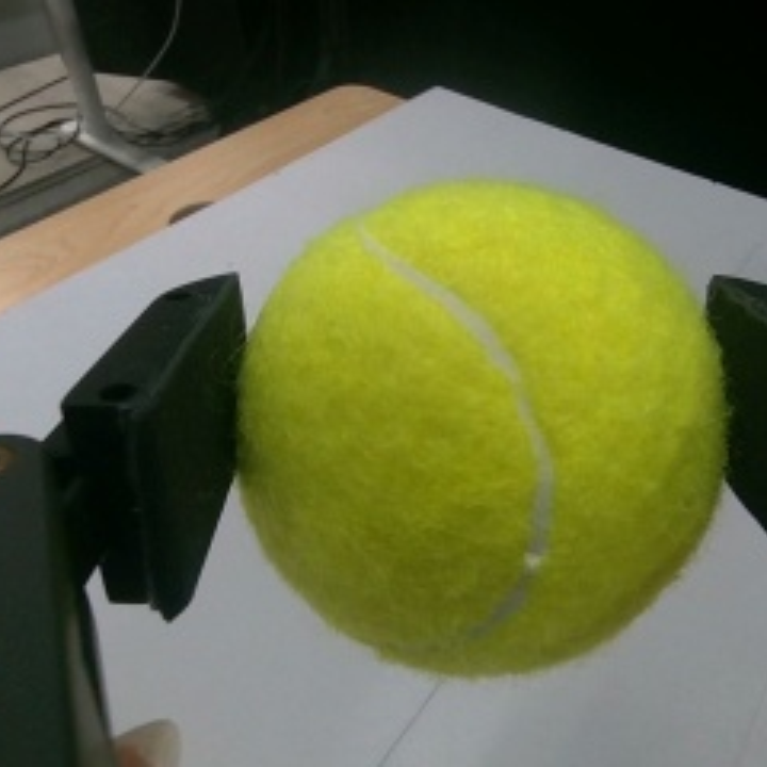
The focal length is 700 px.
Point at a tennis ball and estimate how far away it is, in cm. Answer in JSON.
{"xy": [480, 394], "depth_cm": 8.0}
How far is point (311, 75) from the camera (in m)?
1.592
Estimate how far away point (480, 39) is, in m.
1.377
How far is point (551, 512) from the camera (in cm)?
8.0
